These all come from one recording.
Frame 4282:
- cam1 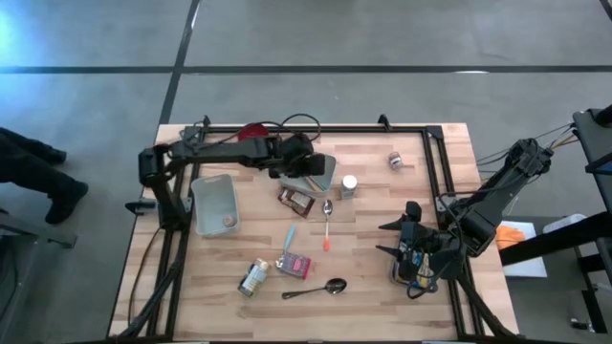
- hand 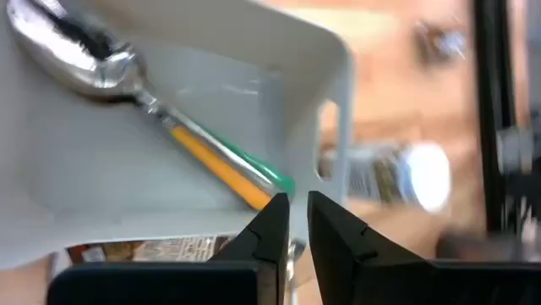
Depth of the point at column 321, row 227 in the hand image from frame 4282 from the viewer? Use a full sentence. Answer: Looking through the camera, the point at column 321, row 227 in the hand image from frame 4282 is about 8.3 cm away.
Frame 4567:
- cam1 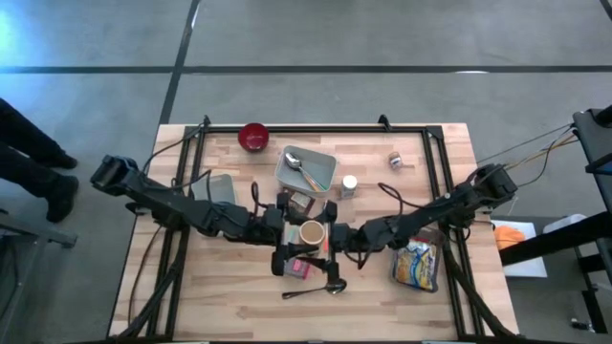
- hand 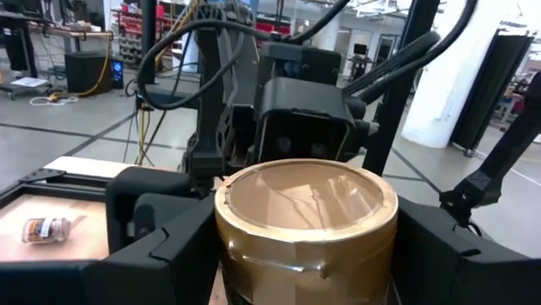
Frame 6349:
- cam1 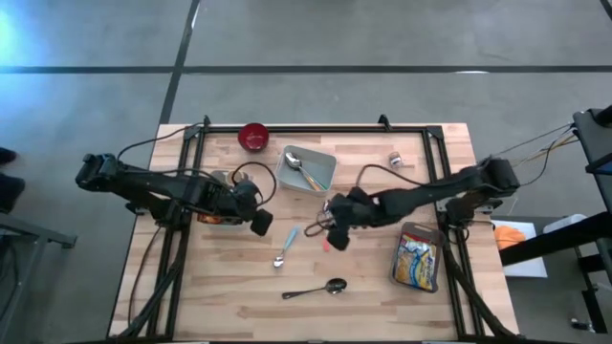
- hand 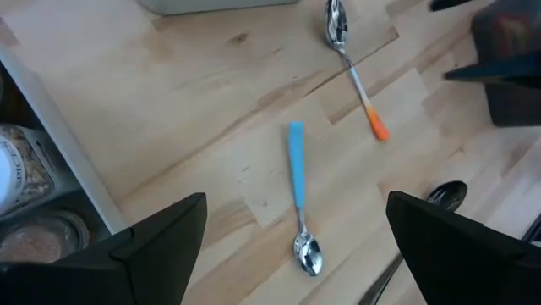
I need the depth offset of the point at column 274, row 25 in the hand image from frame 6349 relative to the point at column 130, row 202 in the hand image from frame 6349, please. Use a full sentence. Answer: The depth gap between the point at column 130, row 202 in the hand image from frame 6349 and the farther point at column 274, row 25 in the hand image from frame 6349 is 5.7 cm.
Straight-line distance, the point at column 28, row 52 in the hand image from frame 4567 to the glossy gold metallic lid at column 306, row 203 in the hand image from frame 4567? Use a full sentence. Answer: A straight line from the point at column 28, row 52 in the hand image from frame 4567 to the glossy gold metallic lid at column 306, row 203 in the hand image from frame 4567 would be 541.8 cm long.
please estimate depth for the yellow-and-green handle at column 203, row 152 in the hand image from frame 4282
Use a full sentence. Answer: Seen from the camera, the yellow-and-green handle at column 203, row 152 in the hand image from frame 4282 lies at a depth of 19.1 cm.
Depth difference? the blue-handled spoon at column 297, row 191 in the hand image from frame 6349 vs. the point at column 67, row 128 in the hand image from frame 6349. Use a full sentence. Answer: Relative to the camera, the blue-handled spoon at column 297, row 191 in the hand image from frame 6349 is deeper than the point at column 67, row 128 in the hand image from frame 6349 by 6.2 cm.
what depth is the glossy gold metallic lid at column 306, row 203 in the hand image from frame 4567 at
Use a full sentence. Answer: The z-distance from the camera to the glossy gold metallic lid at column 306, row 203 in the hand image from frame 4567 is 8.6 cm.
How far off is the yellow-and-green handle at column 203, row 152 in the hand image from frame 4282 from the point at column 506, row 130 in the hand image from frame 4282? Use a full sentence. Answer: The distance separating the point at column 506, row 130 in the hand image from frame 4282 and the yellow-and-green handle at column 203, row 152 in the hand image from frame 4282 is roughly 48.3 cm.
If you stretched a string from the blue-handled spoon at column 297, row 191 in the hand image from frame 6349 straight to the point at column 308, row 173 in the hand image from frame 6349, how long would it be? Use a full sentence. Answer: distance from the blue-handled spoon at column 297, row 191 in the hand image from frame 6349 to the point at column 308, row 173 in the hand image from frame 6349 is roughly 2.5 cm
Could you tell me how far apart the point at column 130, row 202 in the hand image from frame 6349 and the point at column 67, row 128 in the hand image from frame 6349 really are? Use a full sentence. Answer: In the real scene, the point at column 130, row 202 in the hand image from frame 6349 and the point at column 67, row 128 in the hand image from frame 6349 are separated by 7.8 cm, point to point.
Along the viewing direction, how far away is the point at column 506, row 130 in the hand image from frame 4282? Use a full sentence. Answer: The camera depth at the point at column 506, row 130 in the hand image from frame 4282 is 42.9 cm.
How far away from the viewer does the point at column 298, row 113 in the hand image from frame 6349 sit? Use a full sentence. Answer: The point at column 298, row 113 in the hand image from frame 6349 sits 29.5 cm from the camera.
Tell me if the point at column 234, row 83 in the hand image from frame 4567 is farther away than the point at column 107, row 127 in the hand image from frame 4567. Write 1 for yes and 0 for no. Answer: 0
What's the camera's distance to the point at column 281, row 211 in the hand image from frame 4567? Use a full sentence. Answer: Seen from the camera, the point at column 281, row 211 in the hand image from frame 4567 lies at a depth of 8.3 cm.
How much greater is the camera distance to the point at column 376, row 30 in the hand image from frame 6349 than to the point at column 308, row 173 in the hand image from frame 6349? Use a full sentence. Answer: The range offset of the point at column 376, row 30 in the hand image from frame 6349 beyond the point at column 308, row 173 in the hand image from frame 6349 is 4.5 cm.
